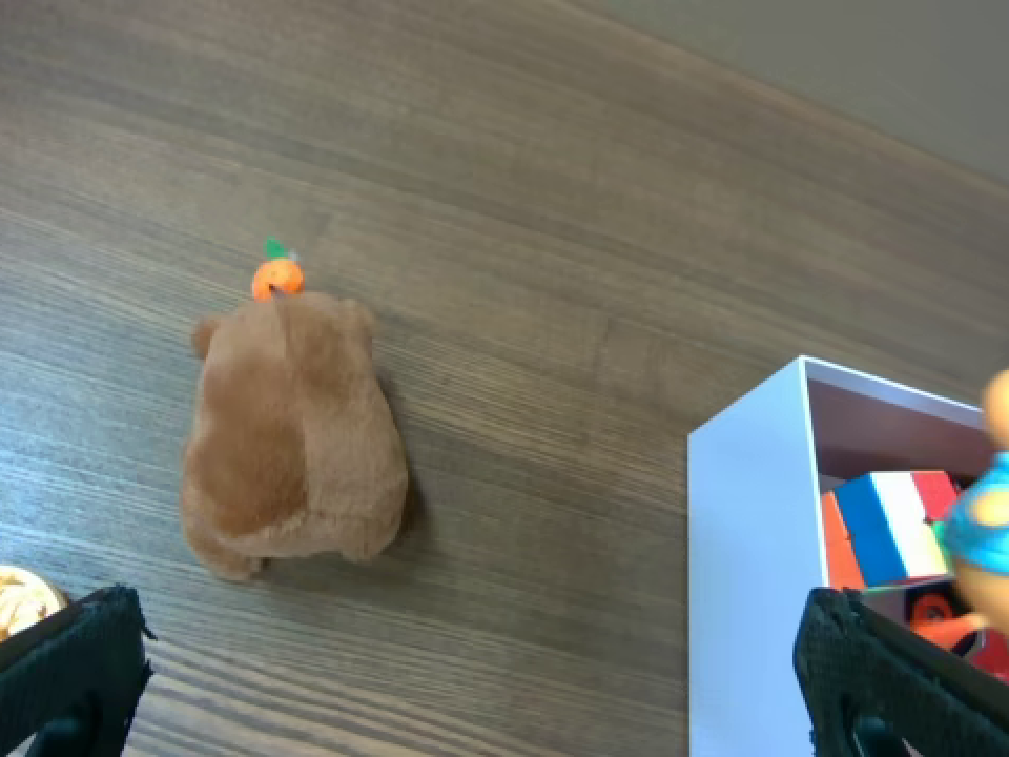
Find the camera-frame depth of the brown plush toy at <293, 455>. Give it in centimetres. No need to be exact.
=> I'd estimate 22 cm.
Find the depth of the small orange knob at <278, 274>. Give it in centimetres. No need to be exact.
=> I'd estimate 28 cm.
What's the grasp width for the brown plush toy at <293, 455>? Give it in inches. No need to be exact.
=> Something like 3 in.
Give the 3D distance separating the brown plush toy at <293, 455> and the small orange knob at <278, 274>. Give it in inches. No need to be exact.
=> 4 in or so.
